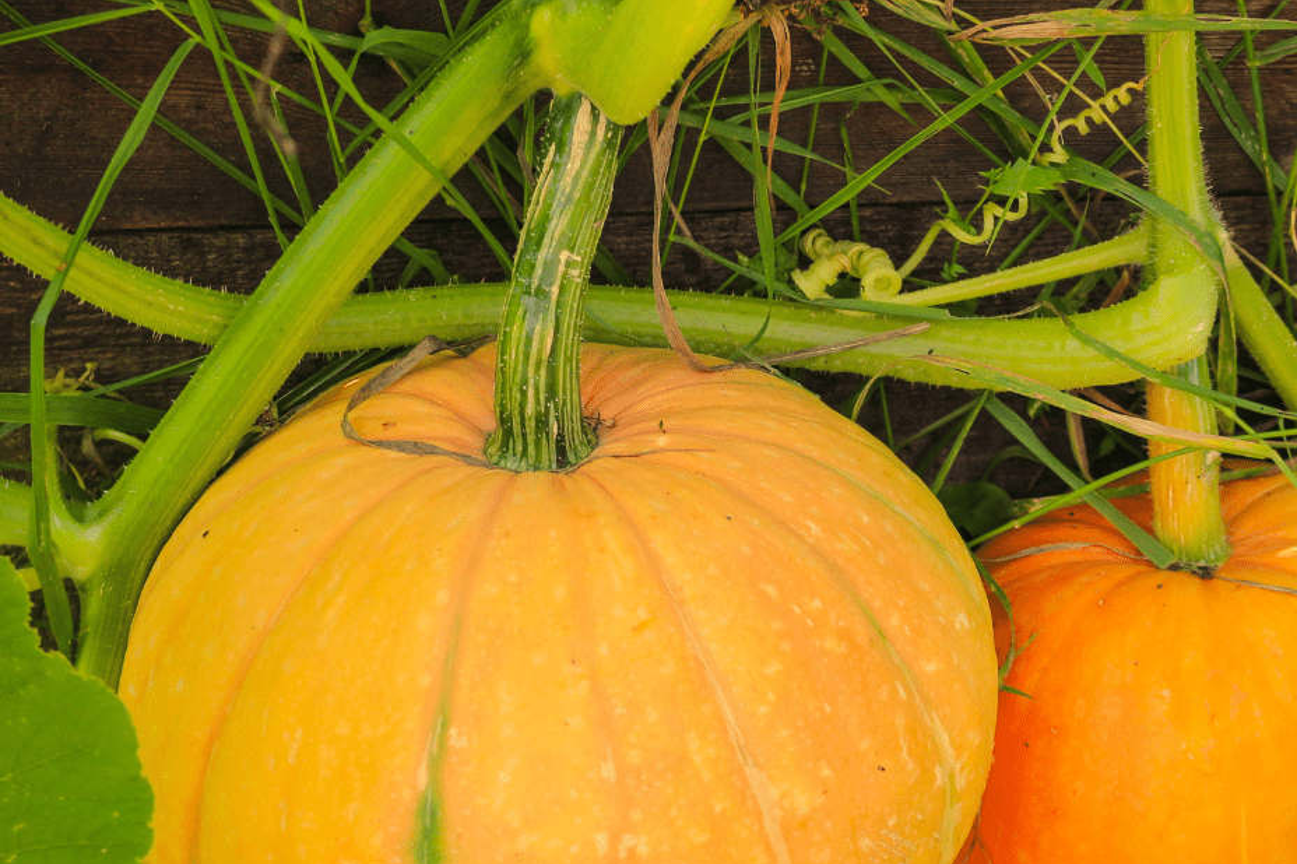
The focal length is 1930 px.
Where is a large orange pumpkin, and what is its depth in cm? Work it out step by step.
Location: (555, 729)
Endpoints: (157, 794), (991, 656)
Span in the image = √((991 - 157)² + (794 - 656)²) = 845 px
True span ≈ 25.8 cm
Distance from the camera = focal length × true span / span in the image = 1930 × 25.8 / 845 = 58.9 cm
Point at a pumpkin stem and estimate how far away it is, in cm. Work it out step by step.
Location: (554, 297)
Endpoints: (527, 469), (582, 97)
Span in the image = √((582 - 527)² + (469 - 97)²) = 376 px
True span ≈ 12.0 cm
Distance from the camera = focal length × true span / span in the image = 1930 × 12.0 / 376 = 61.6 cm
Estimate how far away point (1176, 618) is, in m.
0.694
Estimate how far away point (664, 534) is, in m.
0.592
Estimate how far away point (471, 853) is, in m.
0.566
